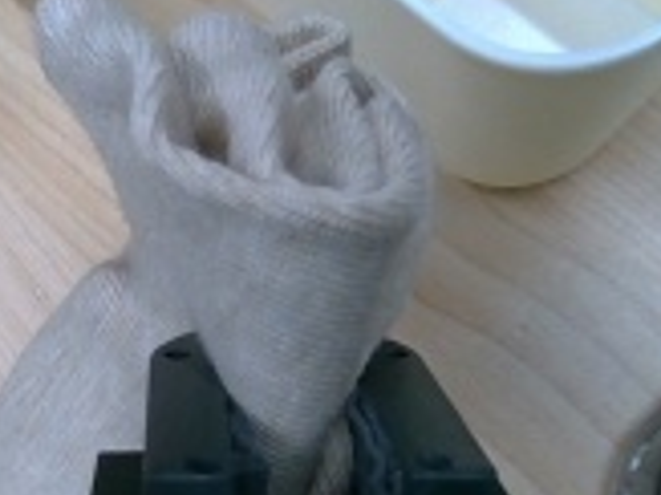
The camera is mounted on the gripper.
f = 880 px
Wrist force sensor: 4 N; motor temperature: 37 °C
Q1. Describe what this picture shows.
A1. A dark gripper pinches a bunched piece of beige knit fabric above a light wood-grain surface, with a pale yellow container behind it.

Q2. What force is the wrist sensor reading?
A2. The wrist force sensor reads 4 N.

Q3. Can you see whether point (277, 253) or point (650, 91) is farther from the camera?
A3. point (650, 91)

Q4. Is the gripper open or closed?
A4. Closed on some fabric

